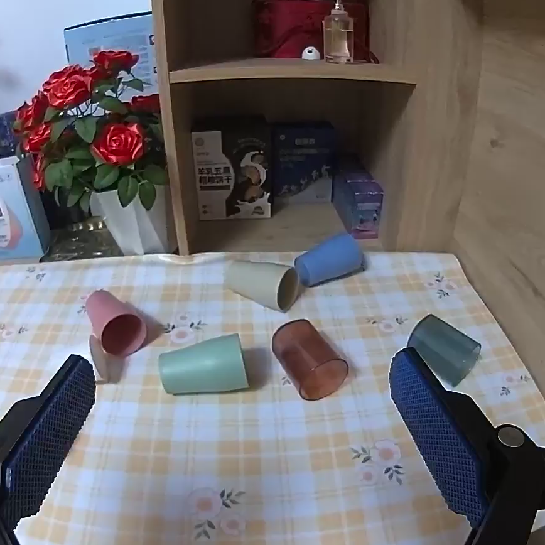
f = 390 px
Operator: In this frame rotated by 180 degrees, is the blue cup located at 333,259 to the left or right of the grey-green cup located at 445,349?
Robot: right
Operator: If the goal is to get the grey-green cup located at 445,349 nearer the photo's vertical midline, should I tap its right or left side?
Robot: right
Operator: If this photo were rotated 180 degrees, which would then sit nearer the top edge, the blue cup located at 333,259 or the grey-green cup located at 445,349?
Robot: the grey-green cup
